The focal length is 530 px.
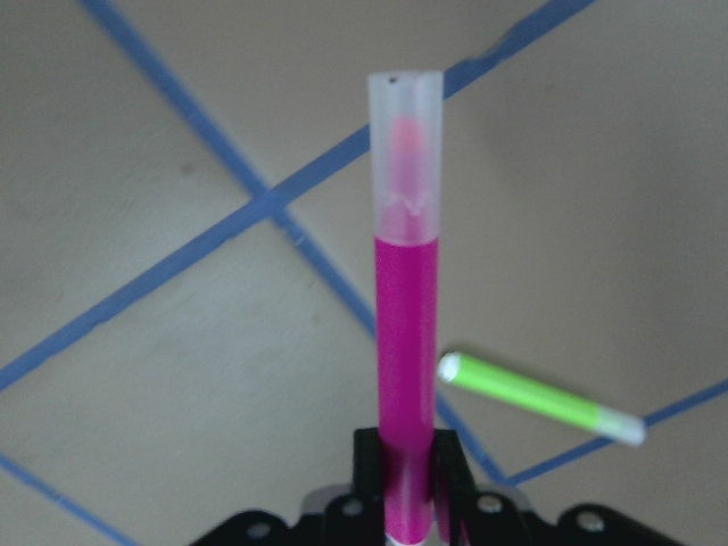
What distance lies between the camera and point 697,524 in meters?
0.372

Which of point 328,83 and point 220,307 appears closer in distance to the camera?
point 328,83

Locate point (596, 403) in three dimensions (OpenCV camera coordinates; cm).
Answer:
(13.4, 7.6, 30.8)

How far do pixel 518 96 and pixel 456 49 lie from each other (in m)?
0.033

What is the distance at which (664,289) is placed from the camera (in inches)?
10.67

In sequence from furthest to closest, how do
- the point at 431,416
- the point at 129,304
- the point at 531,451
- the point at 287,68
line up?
the point at 531,451
the point at 129,304
the point at 287,68
the point at 431,416

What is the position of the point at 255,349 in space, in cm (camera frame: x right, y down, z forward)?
(-5.9, 4.1, 28.1)

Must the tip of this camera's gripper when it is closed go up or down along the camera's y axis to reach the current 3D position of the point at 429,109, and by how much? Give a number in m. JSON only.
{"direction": "up", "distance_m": 0.091}

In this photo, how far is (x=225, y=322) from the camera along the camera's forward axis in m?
0.271

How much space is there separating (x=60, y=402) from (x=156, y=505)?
97 millimetres

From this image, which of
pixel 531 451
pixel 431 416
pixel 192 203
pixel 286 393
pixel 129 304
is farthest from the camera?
pixel 531 451

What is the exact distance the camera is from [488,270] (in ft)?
0.858

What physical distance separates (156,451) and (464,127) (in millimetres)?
253

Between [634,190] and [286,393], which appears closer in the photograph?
[634,190]

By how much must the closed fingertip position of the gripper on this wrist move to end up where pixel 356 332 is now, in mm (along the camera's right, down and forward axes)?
(-17, -26, 117)

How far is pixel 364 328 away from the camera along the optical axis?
27.6 cm

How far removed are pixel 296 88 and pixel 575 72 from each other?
0.114m

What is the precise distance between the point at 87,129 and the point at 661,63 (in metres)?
0.239

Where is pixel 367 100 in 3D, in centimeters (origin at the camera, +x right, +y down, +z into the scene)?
(0.1, -7.1, 21.9)

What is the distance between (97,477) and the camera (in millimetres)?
324

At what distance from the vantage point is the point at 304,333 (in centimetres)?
27.7

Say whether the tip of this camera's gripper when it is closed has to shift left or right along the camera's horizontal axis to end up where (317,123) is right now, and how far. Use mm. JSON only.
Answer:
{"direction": "left", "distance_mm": 32}

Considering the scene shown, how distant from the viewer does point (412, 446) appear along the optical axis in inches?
5.43

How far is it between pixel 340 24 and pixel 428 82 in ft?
0.347

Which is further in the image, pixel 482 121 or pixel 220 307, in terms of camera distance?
pixel 220 307

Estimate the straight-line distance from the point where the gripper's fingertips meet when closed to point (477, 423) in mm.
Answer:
166

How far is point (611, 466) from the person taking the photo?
0.338 meters
